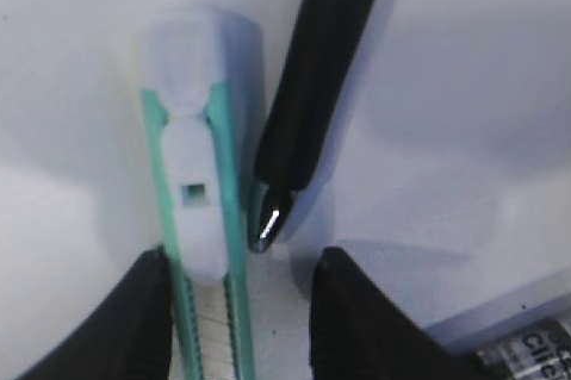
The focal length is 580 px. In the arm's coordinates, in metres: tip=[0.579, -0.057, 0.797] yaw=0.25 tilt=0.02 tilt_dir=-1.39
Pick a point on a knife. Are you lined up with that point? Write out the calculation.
Knife: pixel (200, 274)
Spot straight below the gripper: (237, 267)
Gap right in the picture ≈ -0.008 m
Gap up in the picture ≈ 0.005 m
Picture right, in the arm's axes = (cos(yaw), sin(yaw)) = (cos(0.25), sin(0.25)) = (0.969, 0.247)
Picture up, in the arm's axes = (-sin(yaw), cos(yaw)) = (-0.247, 0.969)
Move = gap right · picture right + gap up · picture up = -0.008 · (0.969, 0.247) + 0.005 · (-0.247, 0.969) = (-0.009, 0.003) m
Goal = tip + move = (0.579, -0.057) + (-0.009, 0.003) = (0.570, -0.054) m
Distance to move = √((-0.009)² + 0.003²) = 0.009 m
Lined up (within 0.02 m)? 0.009 < 0.02, so yes
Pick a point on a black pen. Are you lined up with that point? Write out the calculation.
Black pen: pixel (320, 85)
Spot straight below the gripper: (237, 267)
Gap right in the picture ≈ 0.015 m
Gap up in the picture ≈ 0.041 m
Picture right, in the arm's axes = (cos(yaw), sin(yaw)) = (cos(0.25), sin(0.25)) = (0.969, 0.247)
Picture up, in the arm's axes = (-sin(yaw), cos(yaw)) = (-0.247, 0.969)
Move = gap right · picture right + gap up · picture up = 0.015 · (0.969, 0.247) + 0.041 · (-0.247, 0.969) = (0.004, 0.043) m
Goal = tip + move = (0.579, -0.057) + (0.004, 0.043) = (0.583, -0.014) m
Distance to move = √(0.004² + 0.043²) = 0.043 m
Lined up (within 0.02 m)? 0.043 ≥ 0.02, so no
